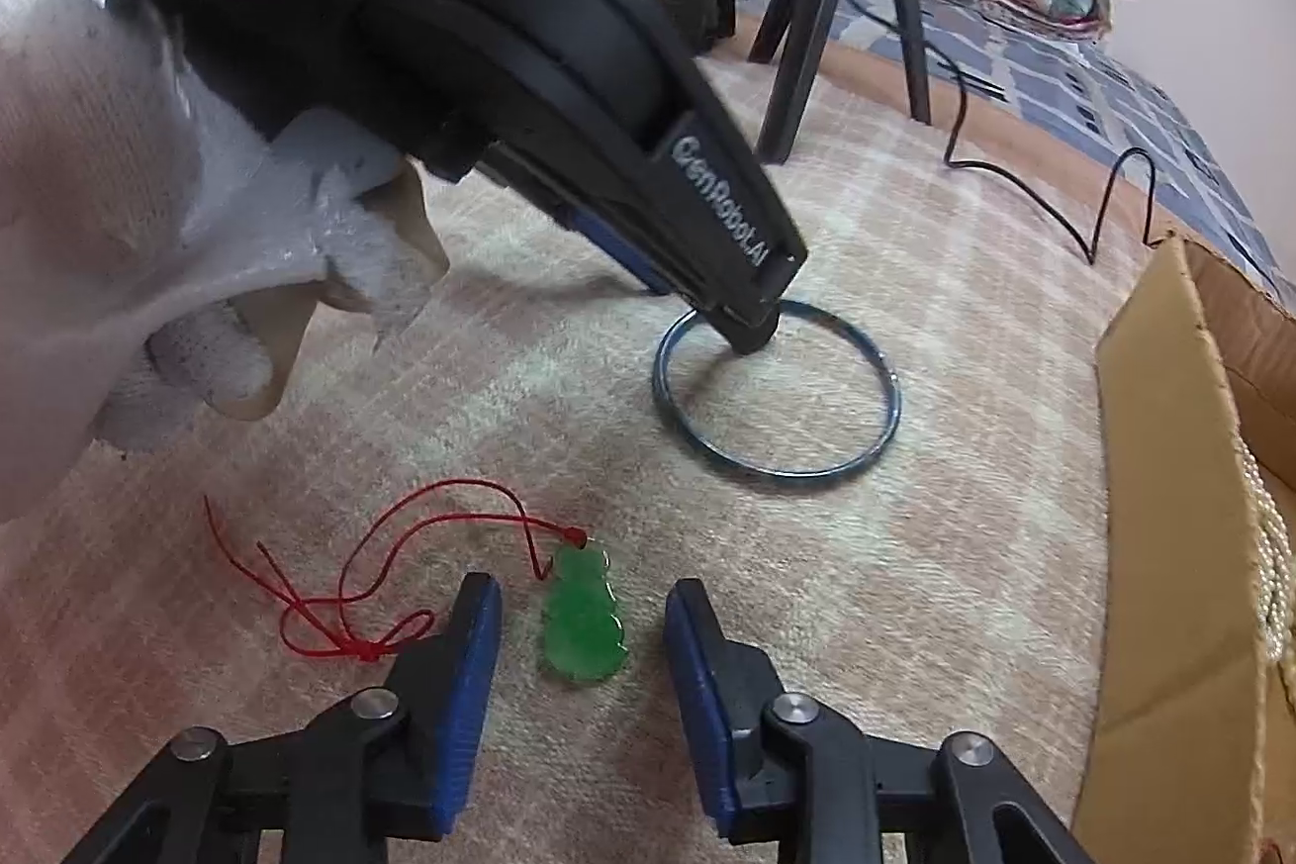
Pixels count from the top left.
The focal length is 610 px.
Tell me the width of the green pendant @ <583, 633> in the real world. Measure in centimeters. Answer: 1.6 centimeters
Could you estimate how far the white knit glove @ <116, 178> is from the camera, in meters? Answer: 0.055 meters
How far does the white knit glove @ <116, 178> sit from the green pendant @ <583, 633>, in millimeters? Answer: 115 millimeters
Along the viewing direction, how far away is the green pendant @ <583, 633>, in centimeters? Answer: 12.1 centimeters
